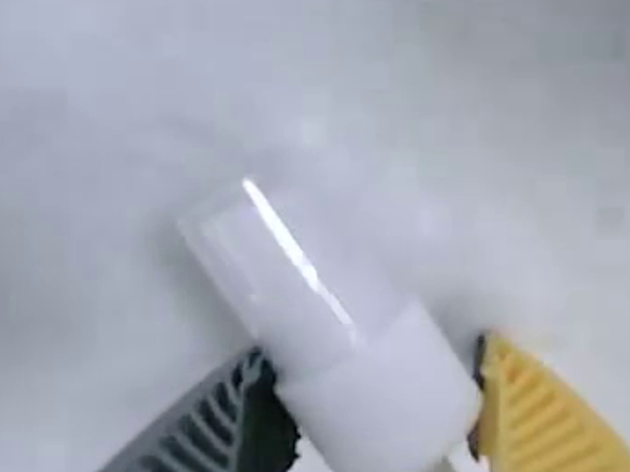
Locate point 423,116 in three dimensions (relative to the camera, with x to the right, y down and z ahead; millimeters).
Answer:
(15, -17, 115)

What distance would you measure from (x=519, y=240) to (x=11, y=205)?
7.4 cm

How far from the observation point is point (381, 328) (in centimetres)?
11.0

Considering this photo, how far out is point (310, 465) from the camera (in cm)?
13.9

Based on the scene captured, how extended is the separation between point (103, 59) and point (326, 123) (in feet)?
0.102

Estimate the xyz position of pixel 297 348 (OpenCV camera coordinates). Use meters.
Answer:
(-0.002, 0.015, 0.112)

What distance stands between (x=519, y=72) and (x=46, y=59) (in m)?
0.064

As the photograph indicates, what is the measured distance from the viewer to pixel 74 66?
0.380ft

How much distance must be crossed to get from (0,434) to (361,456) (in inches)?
2.47

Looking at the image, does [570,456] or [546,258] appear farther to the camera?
[546,258]

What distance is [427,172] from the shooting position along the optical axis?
0.387 ft

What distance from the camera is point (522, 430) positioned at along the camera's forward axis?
10.2 cm

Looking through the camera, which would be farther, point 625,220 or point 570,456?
point 625,220

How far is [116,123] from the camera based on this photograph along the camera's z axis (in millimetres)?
118

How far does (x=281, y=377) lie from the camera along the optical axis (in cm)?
11.5

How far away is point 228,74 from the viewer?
115 millimetres

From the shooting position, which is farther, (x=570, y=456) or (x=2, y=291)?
(x=2, y=291)

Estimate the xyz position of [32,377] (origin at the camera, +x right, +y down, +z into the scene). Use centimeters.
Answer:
(-4.4, 2.2, 13.5)

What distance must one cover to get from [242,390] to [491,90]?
5.3 cm

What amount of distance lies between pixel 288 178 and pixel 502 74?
3.4cm

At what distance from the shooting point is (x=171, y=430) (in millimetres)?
102
